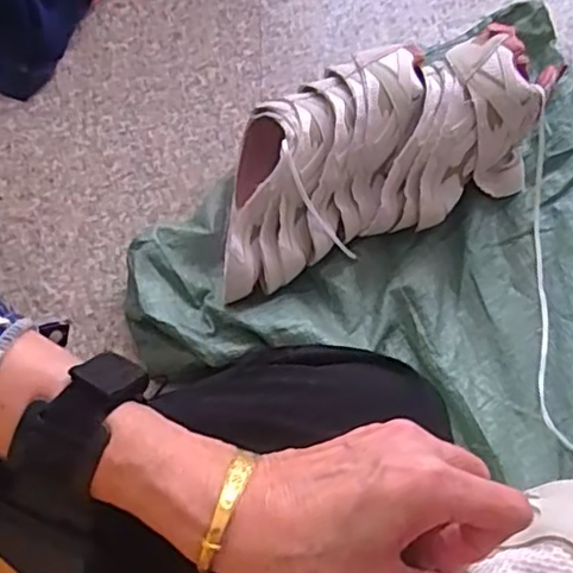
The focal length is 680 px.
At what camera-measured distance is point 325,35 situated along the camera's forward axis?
1.062 meters

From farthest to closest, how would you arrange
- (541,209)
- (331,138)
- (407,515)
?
(541,209), (331,138), (407,515)

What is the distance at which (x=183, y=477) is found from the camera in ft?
0.863

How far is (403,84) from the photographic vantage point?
0.790m

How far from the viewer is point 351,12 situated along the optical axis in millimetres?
1077

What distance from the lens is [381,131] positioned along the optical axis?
785 mm

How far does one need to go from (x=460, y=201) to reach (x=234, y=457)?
658mm

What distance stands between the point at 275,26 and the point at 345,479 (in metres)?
0.952

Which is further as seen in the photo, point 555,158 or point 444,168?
point 555,158

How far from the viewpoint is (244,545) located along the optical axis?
0.840 feet

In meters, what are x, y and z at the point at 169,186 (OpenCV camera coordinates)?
(-0.160, -0.138, 0.939)

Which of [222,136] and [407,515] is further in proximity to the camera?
[222,136]

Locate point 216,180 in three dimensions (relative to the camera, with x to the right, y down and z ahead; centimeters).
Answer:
(-9.4, -14.5, 92.9)

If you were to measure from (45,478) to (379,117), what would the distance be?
61.4 cm

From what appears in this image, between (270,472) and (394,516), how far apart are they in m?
0.053

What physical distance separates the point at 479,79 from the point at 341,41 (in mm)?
346

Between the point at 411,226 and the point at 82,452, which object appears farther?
the point at 411,226

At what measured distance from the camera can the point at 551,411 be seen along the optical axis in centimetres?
74.5

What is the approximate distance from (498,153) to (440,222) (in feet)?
0.360

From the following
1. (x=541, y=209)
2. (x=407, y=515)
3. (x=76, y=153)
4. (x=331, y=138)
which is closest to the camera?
(x=407, y=515)

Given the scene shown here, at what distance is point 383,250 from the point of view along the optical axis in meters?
0.847

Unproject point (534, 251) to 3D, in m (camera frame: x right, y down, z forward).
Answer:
(0.311, -0.044, 0.838)

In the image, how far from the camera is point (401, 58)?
0.813 m
